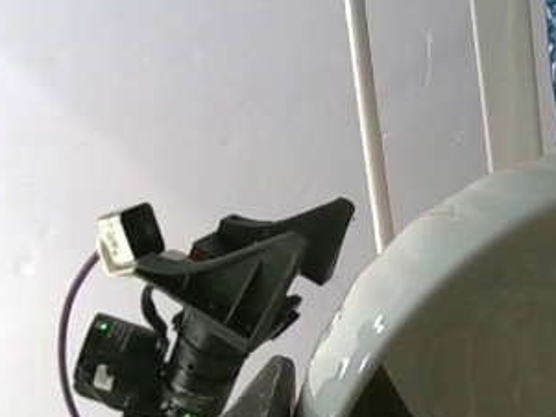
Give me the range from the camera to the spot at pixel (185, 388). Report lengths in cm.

Roughly 55.4cm from the viewpoint.

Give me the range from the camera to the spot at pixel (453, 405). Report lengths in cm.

Somewhere near 14.9cm.

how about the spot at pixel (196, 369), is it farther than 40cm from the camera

Yes.

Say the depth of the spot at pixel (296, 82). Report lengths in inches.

The spot at pixel (296, 82) sits about 34.2in away.

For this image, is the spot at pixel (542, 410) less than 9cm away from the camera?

No.

